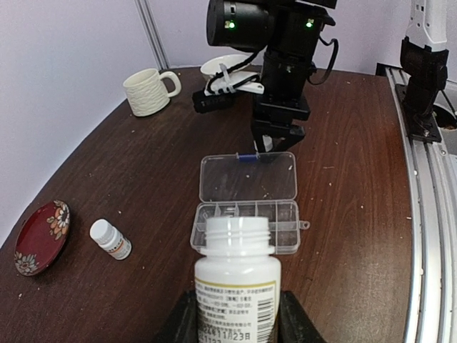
1. If the gripper traveled in a straight line from the camera to each object, which trip would be shorter, the cap located at [102, 230] or the white bottle located at [237, 276]?
The white bottle.
2. Listing the white bottle located at [237, 276] and the cap located at [102, 230] by position from left to right, someone accidentally reversed the order. Which ended up first, the cap located at [102, 230] or the white bottle located at [237, 276]?
The white bottle.
3. To make the cap located at [102, 230]'s bounding box enclose the white bottle located at [237, 276] as well, do you extend it on the right or left side?
Right.
